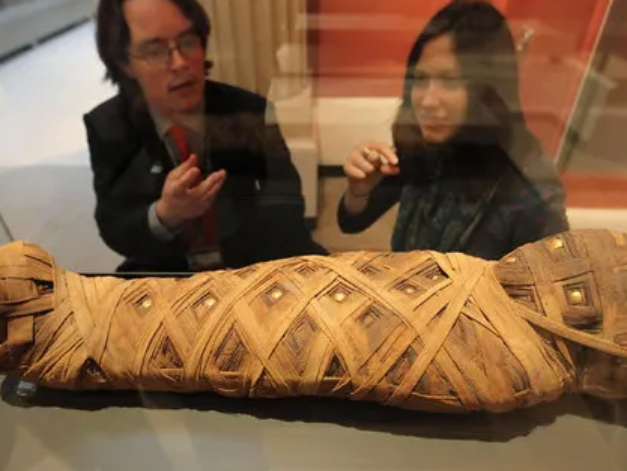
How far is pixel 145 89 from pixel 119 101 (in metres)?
0.07

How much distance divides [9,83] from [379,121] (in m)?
0.70

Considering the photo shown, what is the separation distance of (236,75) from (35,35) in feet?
1.13

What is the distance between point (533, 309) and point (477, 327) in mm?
69

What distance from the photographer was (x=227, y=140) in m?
0.93

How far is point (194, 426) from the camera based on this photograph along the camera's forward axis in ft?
2.02

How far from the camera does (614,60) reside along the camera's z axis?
108 centimetres

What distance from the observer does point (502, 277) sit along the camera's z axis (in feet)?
1.90

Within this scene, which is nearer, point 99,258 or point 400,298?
point 400,298

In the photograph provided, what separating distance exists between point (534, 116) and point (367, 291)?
0.81m

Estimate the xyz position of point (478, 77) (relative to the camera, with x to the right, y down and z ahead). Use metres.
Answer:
(0.28, -0.27, 0.81)

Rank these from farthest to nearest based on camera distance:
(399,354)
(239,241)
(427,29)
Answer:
(239,241) → (427,29) → (399,354)

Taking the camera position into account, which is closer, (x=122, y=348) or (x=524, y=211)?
(x=122, y=348)

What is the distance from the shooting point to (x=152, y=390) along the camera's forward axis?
62 centimetres

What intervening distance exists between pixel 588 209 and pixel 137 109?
3.38ft

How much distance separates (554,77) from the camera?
111 centimetres

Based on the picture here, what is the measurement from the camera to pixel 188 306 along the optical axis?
0.58 m

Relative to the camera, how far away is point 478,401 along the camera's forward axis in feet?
1.76

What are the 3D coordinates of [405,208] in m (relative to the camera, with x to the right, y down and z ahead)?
(0.18, -0.05, 0.95)

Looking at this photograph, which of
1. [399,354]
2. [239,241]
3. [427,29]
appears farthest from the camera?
[239,241]

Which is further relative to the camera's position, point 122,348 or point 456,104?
point 456,104

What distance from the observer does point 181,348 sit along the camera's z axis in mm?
565

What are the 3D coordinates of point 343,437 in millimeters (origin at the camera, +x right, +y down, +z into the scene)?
(39, 256, 604)
